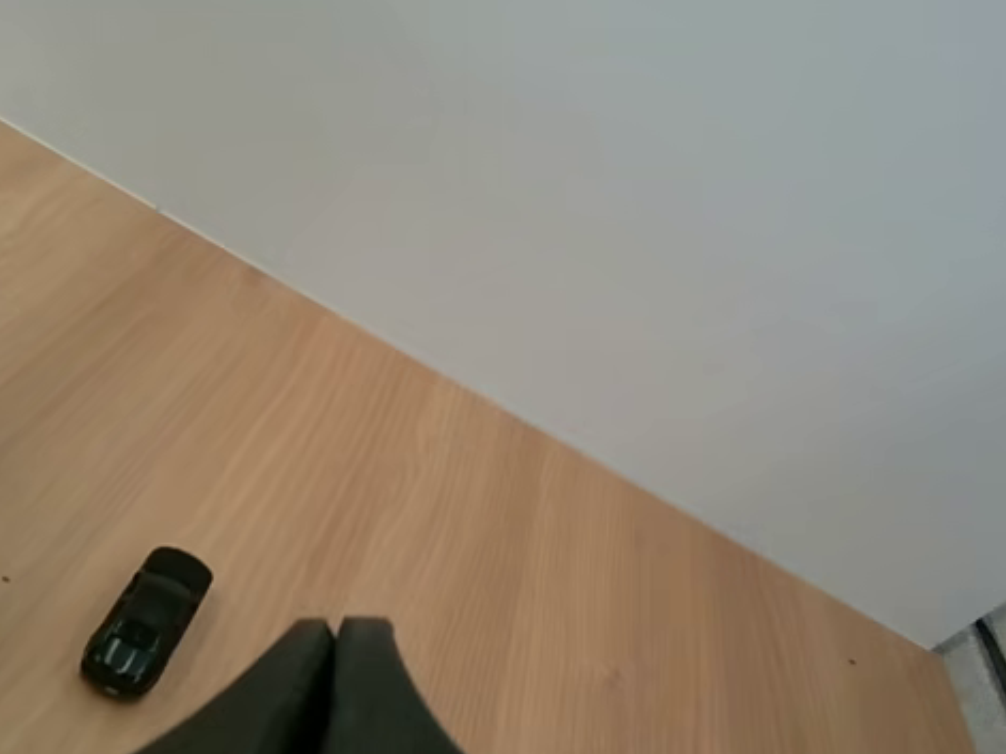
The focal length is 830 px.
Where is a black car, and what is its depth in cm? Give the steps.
Pixel: (133, 643)
Edge pixels: (114, 604), (178, 640)
Size in the image = √((178 − 114)² + (640 − 604)²) = 73 px
Physical size ≈ 2.7 cm
Distance = focal length × physical size / size in the image = 830 × 2.7 / 73 = 30.7 cm
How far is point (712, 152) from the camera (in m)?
0.417
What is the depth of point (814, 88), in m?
0.389
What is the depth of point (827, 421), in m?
0.494
